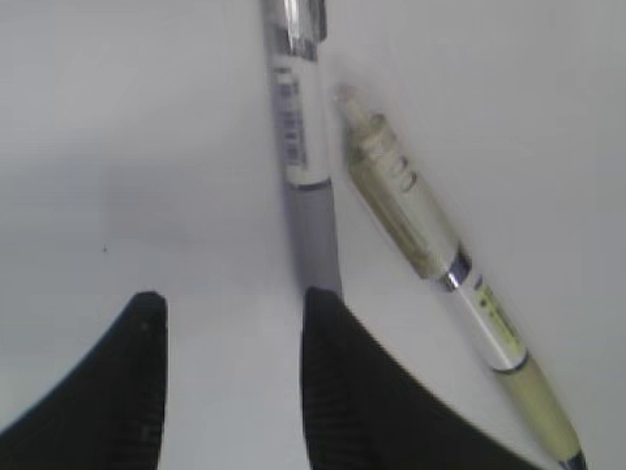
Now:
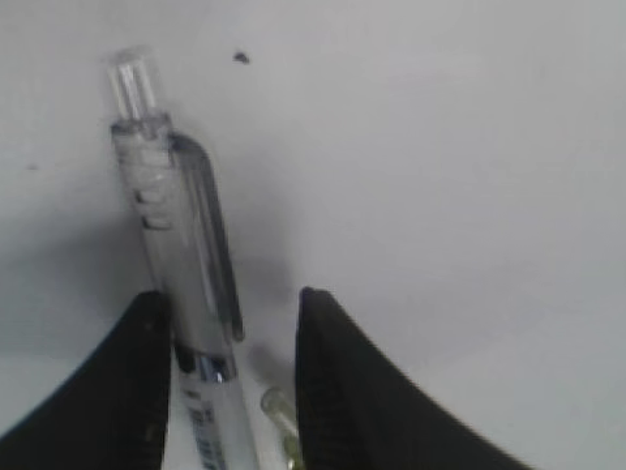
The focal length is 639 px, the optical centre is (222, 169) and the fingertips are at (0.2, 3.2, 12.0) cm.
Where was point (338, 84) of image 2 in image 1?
out of view
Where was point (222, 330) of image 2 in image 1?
[312, 27]
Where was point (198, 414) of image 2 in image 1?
[287, 87]
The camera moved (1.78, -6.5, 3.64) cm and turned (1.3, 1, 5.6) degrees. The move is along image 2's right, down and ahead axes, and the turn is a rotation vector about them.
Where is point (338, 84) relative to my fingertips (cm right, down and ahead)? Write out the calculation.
Same point in image 1: out of view, so can't triangulate
Estimated depth ≈ 12.0 cm
Right of the camera = (x − centre x) × depth ÷ focal length = (338 − 222) × 12.0 ÷ 639 = 2.2 cm
Down from the camera = (y − centre y) × depth ÷ focal length = (84 − 169) × 12.0 ÷ 639 = -1.6 cm
From the fingertips = (right, down, depth) − fingertips = (2.2, -1.6, 12.0) − (0.2, 3.2, 12.0) = (2.0, -4.8, 0.0) cm
Is that point where the fingertips would close? no
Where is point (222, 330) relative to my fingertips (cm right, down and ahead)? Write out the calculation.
Same point in image 1: (312, 27)
Lens distortion: small
Without the rotation = (312, 27) rotated by (-1.3, -1, -5.6) degrees = (287, 35)
Shift in y = 35 − 330 = -295 px
Pixels from centre = 35 − 169 = -134 px
Depth = (focal length × move down − pixels from centre × move ahead) ÷ shift = (639 × (-6.5) − (-134) × 3.64) ÷ (-295) = (-4153.5 − (-487.76)) ÷ (-295) = -3665.74 ÷ (-295) = 12.4 cm
Right of the camera = (x − centre x) × depth ÷ focal length = (222 − 222) × 12.4 ÷ 639 = 0.0 cm
Down from the camera = (y − centre y) × depth ÷ focal length = (330 − 169) × 12.4 ÷ 639 = 3.1 cm
From the fingertips = (right, down, depth) − fingertips = (0.0, 3.1, 12.4) − (0.2, 3.2, 12.0) = (-0.2, -0.1, 0.4) cm
Is that point where the fingertips would close? yes
